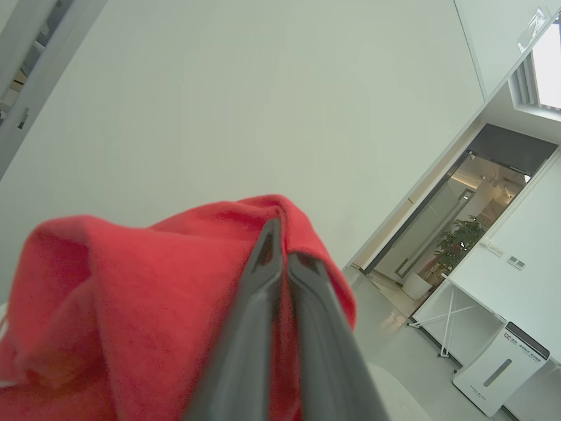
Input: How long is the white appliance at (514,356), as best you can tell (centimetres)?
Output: 69.3
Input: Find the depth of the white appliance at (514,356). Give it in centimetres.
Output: 225.2
